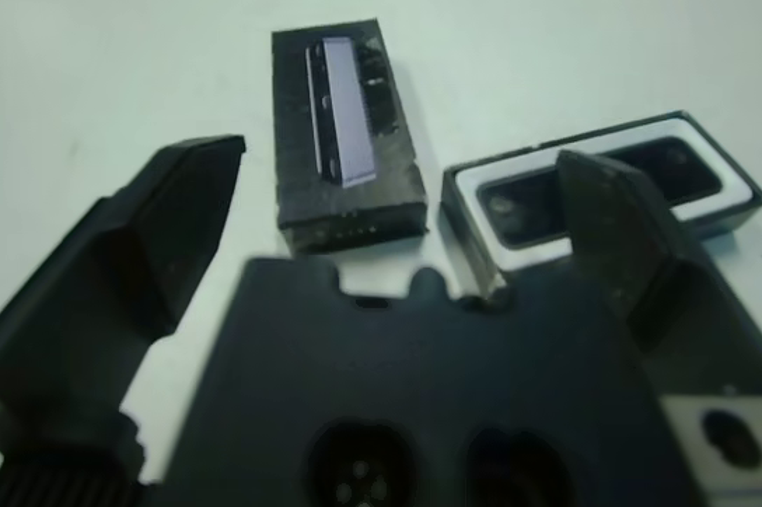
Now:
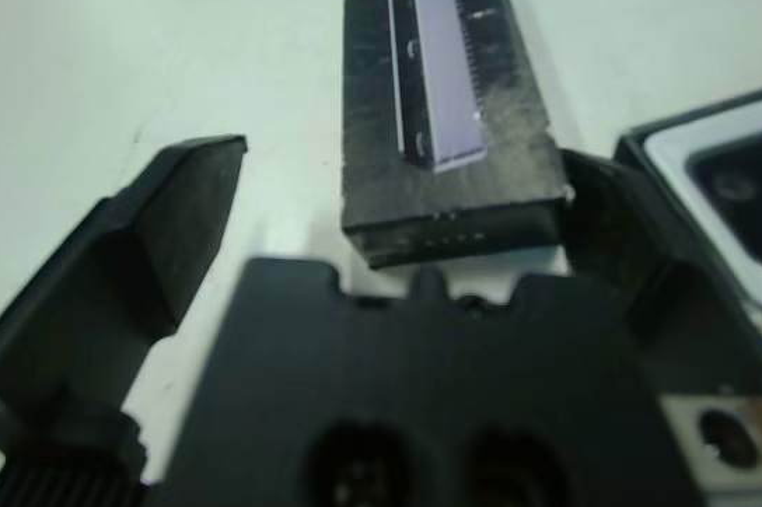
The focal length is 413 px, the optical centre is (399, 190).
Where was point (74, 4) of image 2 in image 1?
[58, 27]
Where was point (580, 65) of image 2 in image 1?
[471, 128]
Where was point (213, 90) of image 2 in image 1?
[194, 117]
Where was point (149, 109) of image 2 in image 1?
[134, 127]
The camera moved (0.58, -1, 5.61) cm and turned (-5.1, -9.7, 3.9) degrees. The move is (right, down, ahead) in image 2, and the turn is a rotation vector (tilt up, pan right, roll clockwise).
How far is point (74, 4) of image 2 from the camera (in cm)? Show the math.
Same point in image 1: (58, 27)
Lens distortion: small
With the camera's turn undone = (58, 27) rotated by (5.1, 9.7, -3.9) degrees = (143, 25)
Disparity in x = 143 - 74 = 69 px
Pixels from centre = 143 - 399 = -256 px
Depth = (focal length * move right - pixels from centre * move ahead) / disparity = (413 * 0.58 - (-256) * 5.61) / 69 = (239.54 - (-1436.16)) / 69 = 1675.7 / 69 = 24.3 cm
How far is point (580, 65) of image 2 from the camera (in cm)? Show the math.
Same point in image 1: (471, 128)
Lens distortion: small
With the camera's turn undone = (471, 128) rotated by (5.1, 9.7, -3.9) degrees = (542, 78)
Disparity in x = 542 - 580 = -38 px
Pixels from centre = 542 - 399 = 143 px
Depth = (focal length * move right - pixels from centre * move ahead) / disparity = (413 * 0.58 - 143 * 5.61) / (-38) = (239.54 - 802.23) / (-38) = -562.69 / (-38) = 14.8 cm
